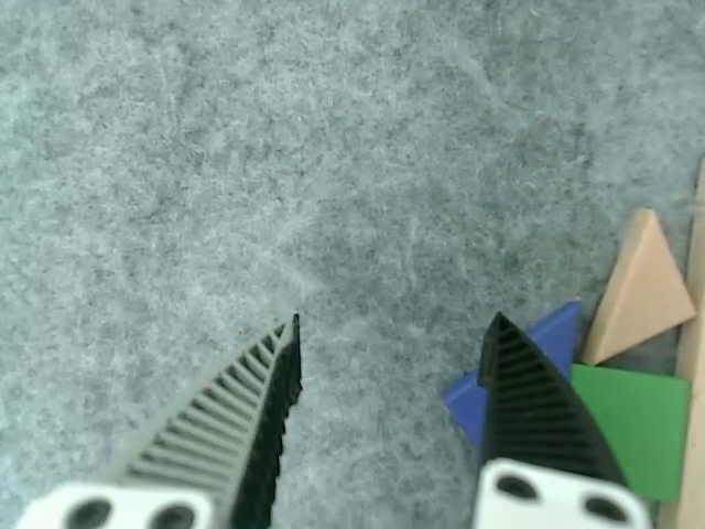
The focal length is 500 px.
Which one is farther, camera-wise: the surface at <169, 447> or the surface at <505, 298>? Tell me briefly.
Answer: the surface at <505, 298>
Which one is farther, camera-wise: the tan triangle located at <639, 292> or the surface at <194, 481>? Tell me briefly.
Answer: the tan triangle located at <639, 292>
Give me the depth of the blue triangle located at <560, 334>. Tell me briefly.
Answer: Somewhere near 14.1cm.
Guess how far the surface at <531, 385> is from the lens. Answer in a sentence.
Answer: That's 10.1cm.
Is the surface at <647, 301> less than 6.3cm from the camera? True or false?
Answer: False
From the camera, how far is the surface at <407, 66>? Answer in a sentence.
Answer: The surface at <407, 66> sits about 15.5cm away.
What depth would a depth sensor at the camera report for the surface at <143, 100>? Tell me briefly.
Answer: Maybe 15.3cm.
